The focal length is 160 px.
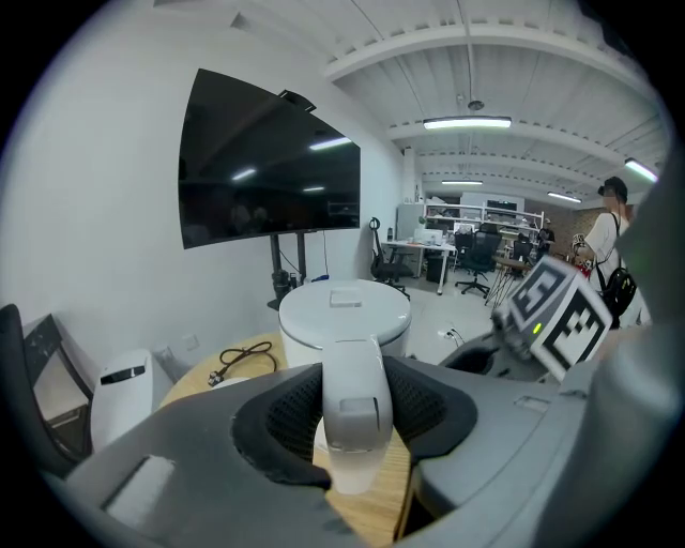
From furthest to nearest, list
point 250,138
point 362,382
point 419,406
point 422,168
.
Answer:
point 422,168, point 250,138, point 362,382, point 419,406

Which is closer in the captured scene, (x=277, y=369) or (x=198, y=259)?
(x=277, y=369)

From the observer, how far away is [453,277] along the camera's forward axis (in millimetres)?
3030

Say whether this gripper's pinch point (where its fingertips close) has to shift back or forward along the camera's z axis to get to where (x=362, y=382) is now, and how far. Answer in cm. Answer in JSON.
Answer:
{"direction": "back", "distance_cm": 2.3}

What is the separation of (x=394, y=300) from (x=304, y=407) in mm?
107

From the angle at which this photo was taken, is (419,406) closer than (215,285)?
Yes

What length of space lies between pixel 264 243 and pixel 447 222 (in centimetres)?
488.3

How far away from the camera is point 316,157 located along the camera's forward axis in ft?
2.587

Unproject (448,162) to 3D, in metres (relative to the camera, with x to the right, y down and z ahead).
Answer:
(2.446, -2.711, 2.969)

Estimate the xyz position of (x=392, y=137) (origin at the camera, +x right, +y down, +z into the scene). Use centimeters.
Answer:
(80.1, -239.8, 222.2)

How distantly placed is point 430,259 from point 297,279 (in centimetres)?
261.9

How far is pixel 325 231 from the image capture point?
1.512 meters

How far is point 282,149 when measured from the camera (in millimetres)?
607

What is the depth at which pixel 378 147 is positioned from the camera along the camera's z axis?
2019 millimetres

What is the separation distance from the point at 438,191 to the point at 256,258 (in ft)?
16.866

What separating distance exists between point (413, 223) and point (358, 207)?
1.880 meters

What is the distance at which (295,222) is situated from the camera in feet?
2.589

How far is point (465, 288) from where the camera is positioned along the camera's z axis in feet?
8.207

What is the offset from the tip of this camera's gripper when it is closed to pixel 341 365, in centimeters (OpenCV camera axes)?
(-1.0, 0.4, -1.5)

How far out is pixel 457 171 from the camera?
351.0 centimetres

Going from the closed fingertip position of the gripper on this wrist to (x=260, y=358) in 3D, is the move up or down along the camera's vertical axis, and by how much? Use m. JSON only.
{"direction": "down", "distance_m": 0.148}

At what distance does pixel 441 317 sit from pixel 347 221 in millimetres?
1570

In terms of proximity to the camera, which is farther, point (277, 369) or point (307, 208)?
point (307, 208)

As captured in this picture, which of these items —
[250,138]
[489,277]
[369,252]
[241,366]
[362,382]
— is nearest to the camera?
[362,382]

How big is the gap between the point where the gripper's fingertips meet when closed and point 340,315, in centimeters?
2.9

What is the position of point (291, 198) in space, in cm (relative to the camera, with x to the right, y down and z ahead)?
(-26.8, -38.4, 73.0)

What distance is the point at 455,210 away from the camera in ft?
13.109
